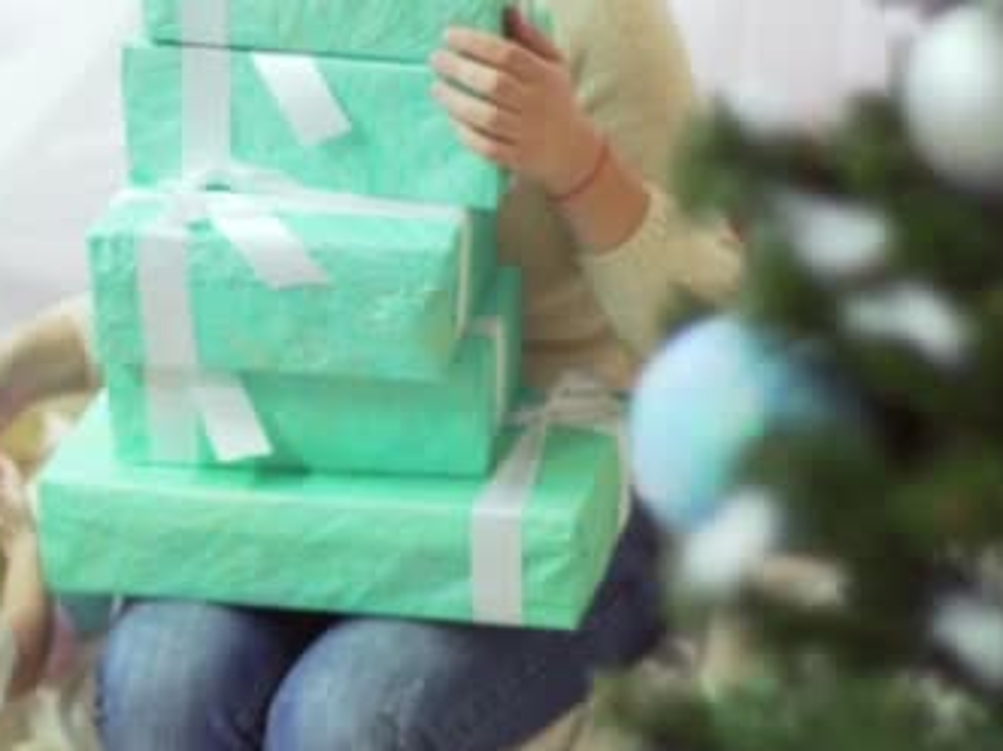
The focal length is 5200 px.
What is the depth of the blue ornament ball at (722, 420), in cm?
257.3
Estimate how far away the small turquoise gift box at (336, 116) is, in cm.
360.5
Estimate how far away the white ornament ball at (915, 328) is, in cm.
241.8
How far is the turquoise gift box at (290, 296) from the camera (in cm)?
358.6
